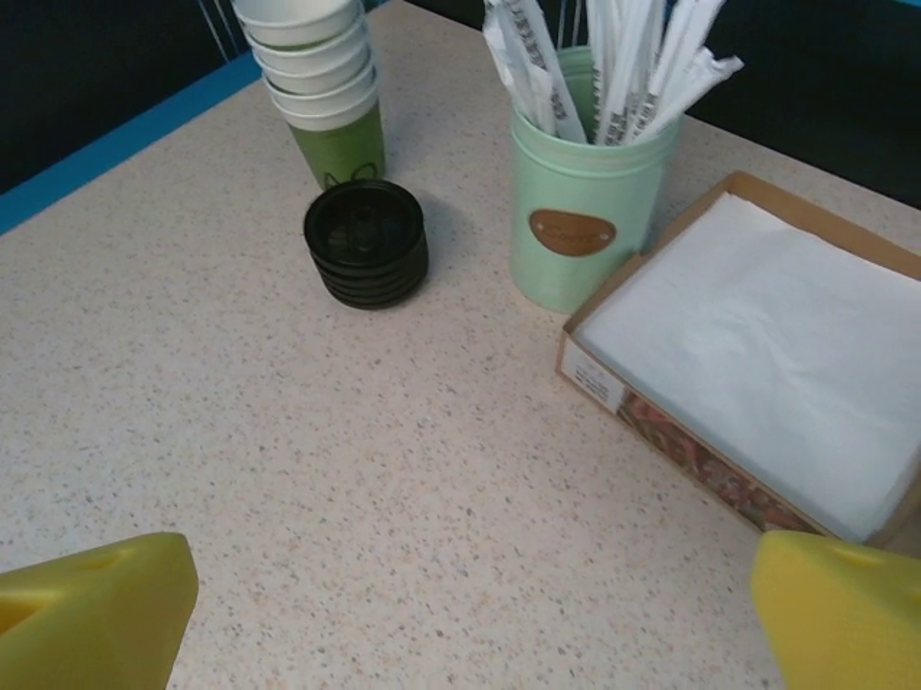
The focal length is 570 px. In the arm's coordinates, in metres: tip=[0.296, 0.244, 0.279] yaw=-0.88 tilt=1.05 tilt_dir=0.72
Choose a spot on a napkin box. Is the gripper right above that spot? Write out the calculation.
Napkin box: at (711, 467)
Going straight down, the gripper lands at: (495, 675)
Offset right in the image ~ 0.133 m
Offset up in the image ~ 0.106 m
Image right, in the arm's axes = (cos(yaw), sin(yaw)) = (cos(-0.88), sin(-0.88)) = (0.637, -0.771)
Image up, in the arm's axes = (-sin(yaw), cos(yaw)) = (0.771, 0.637)
Move = offset right * image right + offset up * image up = 0.133 * (0.637, -0.771) + 0.106 * (0.771, 0.637) = (0.166, -0.035) m
New position = tip + move = (0.296, 0.244) + (0.166, -0.035) = (0.462, 0.209) m
Distance to move = sqrt(0.166**2 + (-0.035)**2) = 0.170 m
Lined up (within 0.02 m)? 0.170 >= 0.02, so no
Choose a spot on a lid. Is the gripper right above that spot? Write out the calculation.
Lid: at (363, 223)
Going straight down, the gripper lands at: (495, 675)
Offset right in the image ~ -0.094 m
Offset up in the image ~ 0.310 m
Image right, in the arm's axes = (cos(yaw), sin(yaw)) = (cos(-0.88), sin(-0.88)) = (0.637, -0.771)
Image up, in the arm's axes = (-sin(yaw), cos(yaw)) = (0.771, 0.637)
Move = offset right * image right + offset up * image up = -0.094 * (0.637, -0.771) + 0.310 * (0.771, 0.637) = (0.179, 0.270) m
New position = tip + move = (0.296, 0.244) + (0.179, 0.270) = (0.475, 0.514) m
Distance to move = sqrt(0.179**2 + 0.270**2) = 0.324 m
Lined up (within 0.02 m)? 0.324 >= 0.02, so no
